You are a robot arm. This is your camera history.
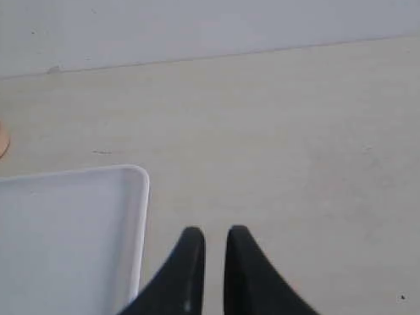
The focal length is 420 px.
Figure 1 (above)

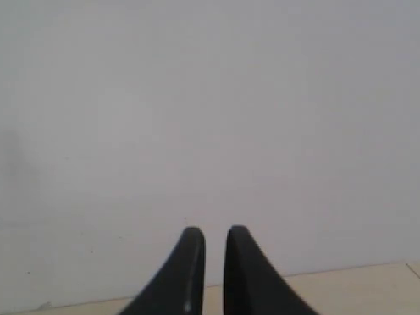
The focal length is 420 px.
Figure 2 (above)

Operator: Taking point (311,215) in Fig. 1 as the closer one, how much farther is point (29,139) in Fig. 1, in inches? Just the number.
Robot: 5.7
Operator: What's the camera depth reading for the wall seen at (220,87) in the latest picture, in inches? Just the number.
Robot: 22.5
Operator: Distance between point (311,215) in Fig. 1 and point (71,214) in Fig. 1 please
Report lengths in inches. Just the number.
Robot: 8.7
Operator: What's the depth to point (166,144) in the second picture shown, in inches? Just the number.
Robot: 23.4
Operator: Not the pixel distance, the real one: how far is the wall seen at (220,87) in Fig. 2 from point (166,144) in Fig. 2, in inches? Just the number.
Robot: 4.4
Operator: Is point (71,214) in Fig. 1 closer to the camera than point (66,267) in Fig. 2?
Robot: yes
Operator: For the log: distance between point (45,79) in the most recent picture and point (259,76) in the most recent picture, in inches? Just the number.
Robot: 11.2
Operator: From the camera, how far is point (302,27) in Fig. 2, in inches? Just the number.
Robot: 21.7
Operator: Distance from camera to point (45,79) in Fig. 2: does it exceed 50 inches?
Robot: no
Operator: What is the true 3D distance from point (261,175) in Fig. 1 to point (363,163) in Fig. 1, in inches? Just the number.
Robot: 4.1
